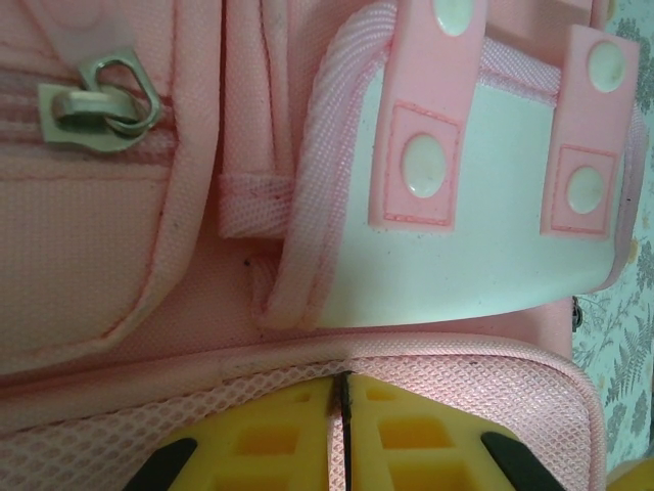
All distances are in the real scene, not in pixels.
Operator: Measure point (50, 437) to point (8, 310), straight line. No need to be exact.
Robot: roughly 2 centimeters
Operator: how far away is point (532, 126) from the camera in this shot
No need to be exact.
Robot: roughly 10 centimeters
Operator: When you look at this photo, can you tell me which of the two, point (499, 258) or point (172, 71), is positioned farther away from the camera that took it?
Robot: point (499, 258)
Operator: Estimate the camera's range to point (8, 310). No need to be exact.
Robot: roughly 6 centimeters
Operator: Measure point (172, 71) to point (182, 309), straight line. No need to be exact.
Robot: roughly 4 centimeters
Operator: For this image, determine the depth of point (283, 145). No need to be exact.
Robot: roughly 7 centimeters
Operator: Estimate the distance from the camera to point (50, 437). No need to be exact.
Robot: roughly 6 centimeters
